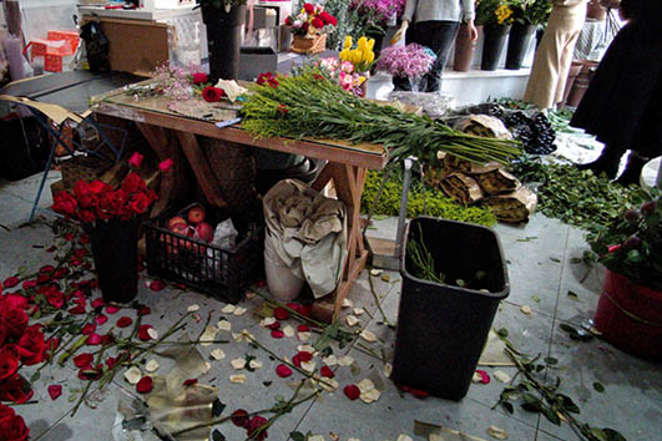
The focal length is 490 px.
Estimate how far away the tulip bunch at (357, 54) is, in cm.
240.2
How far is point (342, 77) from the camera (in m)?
2.228
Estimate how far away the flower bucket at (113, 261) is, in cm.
207.6
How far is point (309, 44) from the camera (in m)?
3.000
